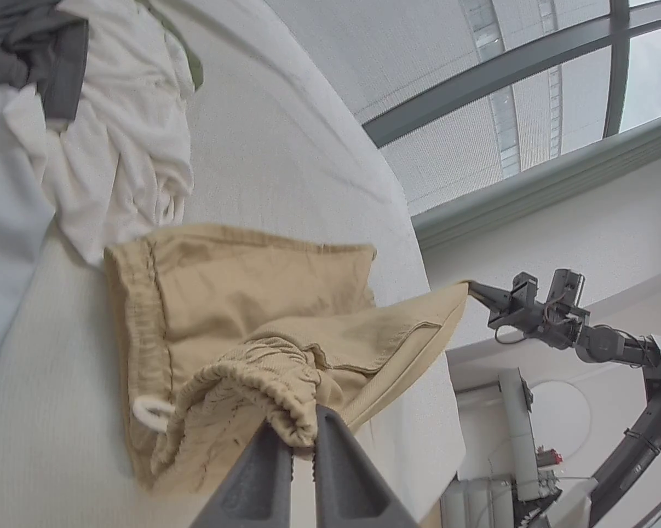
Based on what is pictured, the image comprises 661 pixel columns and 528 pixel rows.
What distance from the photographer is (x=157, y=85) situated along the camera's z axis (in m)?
0.183

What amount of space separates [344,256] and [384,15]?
117.7 cm

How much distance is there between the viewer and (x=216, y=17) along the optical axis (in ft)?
1.228

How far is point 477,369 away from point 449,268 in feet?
3.154

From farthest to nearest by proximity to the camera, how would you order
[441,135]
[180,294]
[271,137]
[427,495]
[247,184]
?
[441,135] → [427,495] → [271,137] → [247,184] → [180,294]

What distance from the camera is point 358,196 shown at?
28.26 inches

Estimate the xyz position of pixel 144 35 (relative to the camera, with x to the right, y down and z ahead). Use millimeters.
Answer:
(-152, -197, 167)

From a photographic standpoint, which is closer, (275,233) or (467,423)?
(275,233)

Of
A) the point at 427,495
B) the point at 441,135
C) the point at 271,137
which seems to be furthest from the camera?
the point at 441,135

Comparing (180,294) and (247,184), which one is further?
(247,184)

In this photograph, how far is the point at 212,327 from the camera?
0.198m

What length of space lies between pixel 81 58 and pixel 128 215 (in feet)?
0.393

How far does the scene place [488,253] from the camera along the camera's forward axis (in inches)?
76.81

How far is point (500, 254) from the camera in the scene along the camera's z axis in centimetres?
190.6

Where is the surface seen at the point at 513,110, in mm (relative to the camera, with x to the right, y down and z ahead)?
(1023, -826, 1313)

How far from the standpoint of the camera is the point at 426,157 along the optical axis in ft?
5.174

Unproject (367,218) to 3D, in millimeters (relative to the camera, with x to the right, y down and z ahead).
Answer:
(94, -115, 717)

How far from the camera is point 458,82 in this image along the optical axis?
122.0cm

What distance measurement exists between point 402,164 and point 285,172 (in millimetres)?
1362

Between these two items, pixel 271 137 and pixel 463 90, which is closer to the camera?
pixel 271 137

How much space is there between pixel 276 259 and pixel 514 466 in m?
2.753

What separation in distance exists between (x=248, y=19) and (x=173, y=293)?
0.687m

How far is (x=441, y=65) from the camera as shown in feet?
3.879
